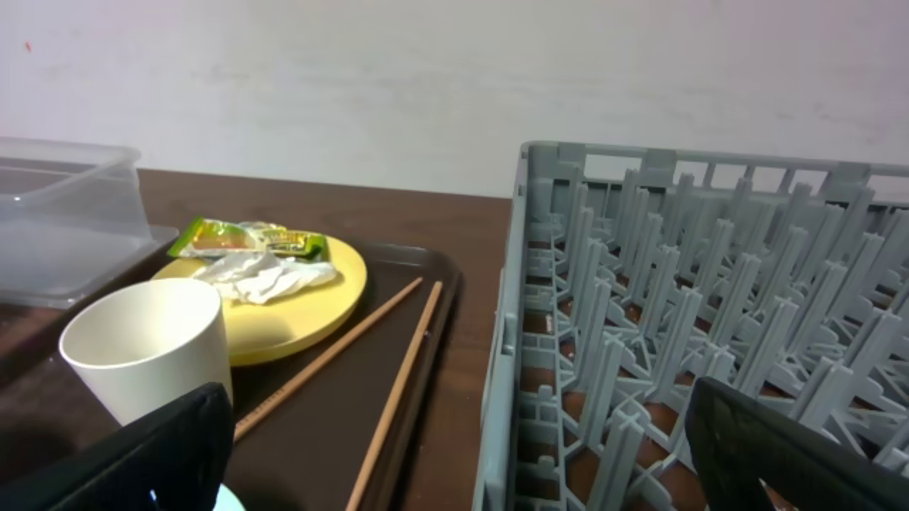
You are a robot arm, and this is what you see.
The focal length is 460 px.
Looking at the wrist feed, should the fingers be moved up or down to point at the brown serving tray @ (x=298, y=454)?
down
